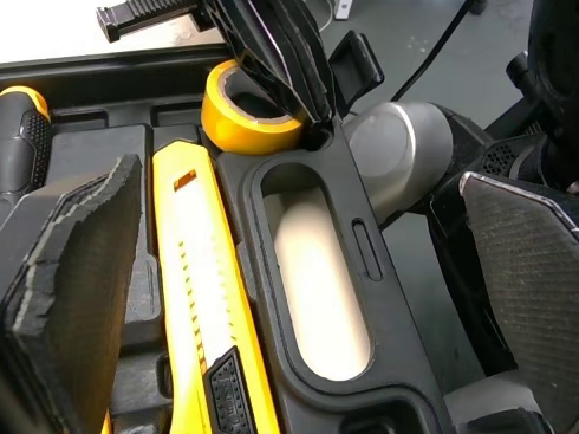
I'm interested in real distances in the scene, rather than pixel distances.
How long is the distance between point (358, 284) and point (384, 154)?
23.5 cm

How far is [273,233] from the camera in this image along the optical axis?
19.4 centimetres

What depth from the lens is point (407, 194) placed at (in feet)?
1.294

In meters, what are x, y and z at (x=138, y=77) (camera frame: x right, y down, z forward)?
(-0.079, -0.073, 0.237)

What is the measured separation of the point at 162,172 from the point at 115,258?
0.434 feet

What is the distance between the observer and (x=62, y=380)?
6.0 centimetres

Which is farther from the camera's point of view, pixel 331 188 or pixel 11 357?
pixel 331 188

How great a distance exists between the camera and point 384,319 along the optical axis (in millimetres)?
169

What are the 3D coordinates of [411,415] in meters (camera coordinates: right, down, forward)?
(0.040, 0.065, 0.153)

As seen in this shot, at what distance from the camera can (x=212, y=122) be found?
0.682 ft

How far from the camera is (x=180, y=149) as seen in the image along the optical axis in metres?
0.212

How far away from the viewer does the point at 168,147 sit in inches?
8.47

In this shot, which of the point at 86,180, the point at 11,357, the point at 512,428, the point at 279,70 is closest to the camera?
the point at 11,357

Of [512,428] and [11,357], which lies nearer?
[11,357]

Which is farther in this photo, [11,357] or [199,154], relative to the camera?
[199,154]

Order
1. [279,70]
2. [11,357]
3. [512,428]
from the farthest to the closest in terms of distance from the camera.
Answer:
[279,70]
[512,428]
[11,357]

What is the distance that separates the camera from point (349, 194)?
19.6 cm

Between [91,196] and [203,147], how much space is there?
147 mm

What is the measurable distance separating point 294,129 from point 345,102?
3.2 cm

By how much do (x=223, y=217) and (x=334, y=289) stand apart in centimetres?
5.5

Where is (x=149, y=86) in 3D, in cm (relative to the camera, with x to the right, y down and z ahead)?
(-7.4, -6.9, 24.2)

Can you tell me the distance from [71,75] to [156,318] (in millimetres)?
139

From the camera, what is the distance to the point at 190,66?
0.240 m
